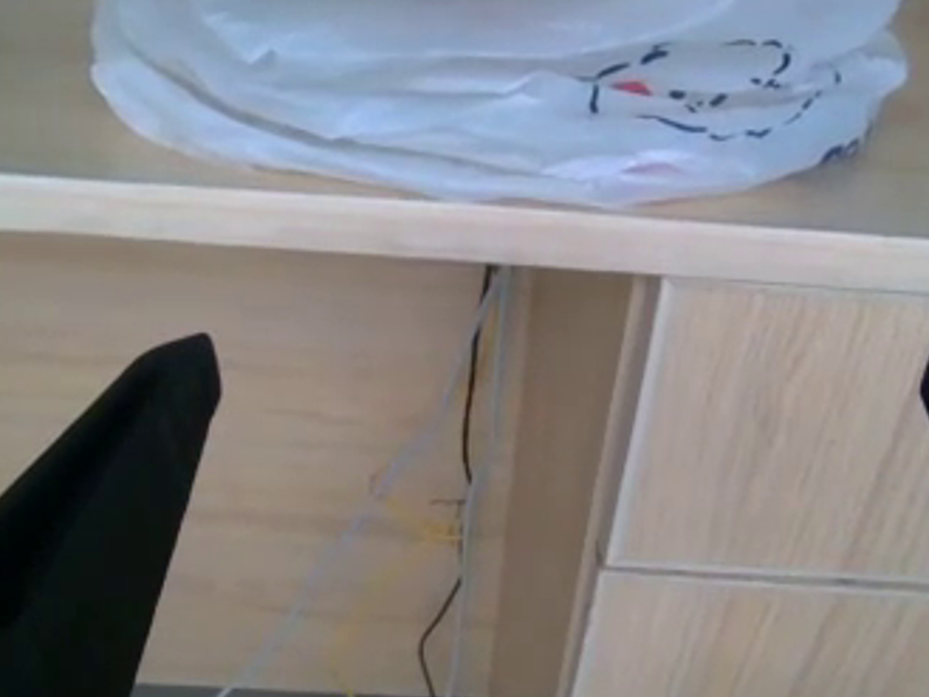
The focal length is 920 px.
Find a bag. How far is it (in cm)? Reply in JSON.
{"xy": [487, 4], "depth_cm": 23.0}
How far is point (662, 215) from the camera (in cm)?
27.0
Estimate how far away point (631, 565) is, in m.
0.368
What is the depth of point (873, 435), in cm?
32.7
